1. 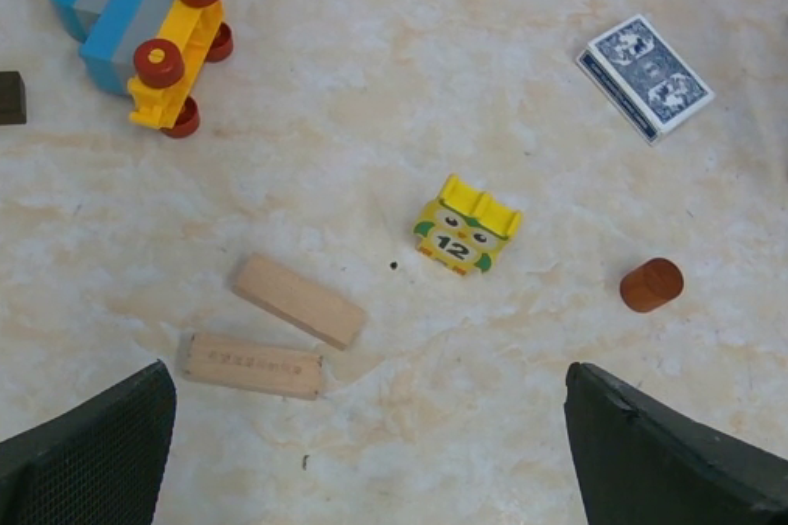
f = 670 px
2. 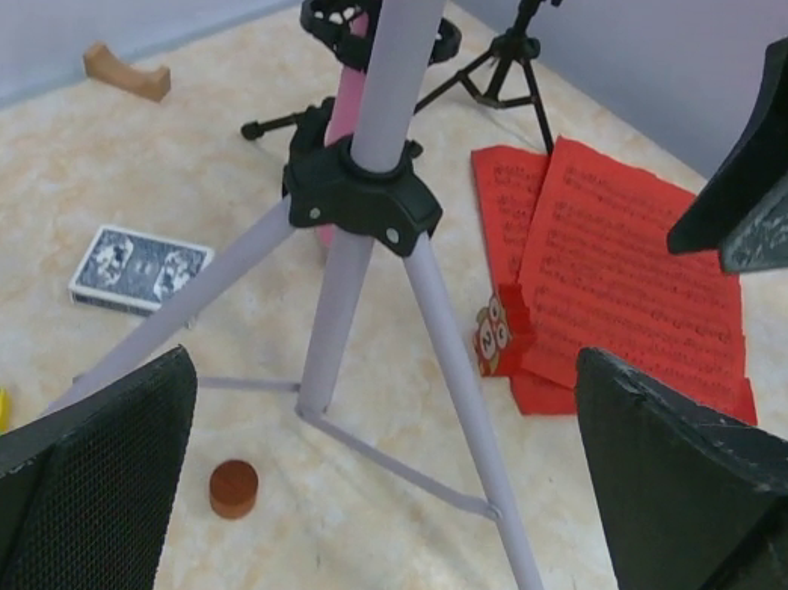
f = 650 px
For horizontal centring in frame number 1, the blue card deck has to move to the left.
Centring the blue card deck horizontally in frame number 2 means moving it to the right.
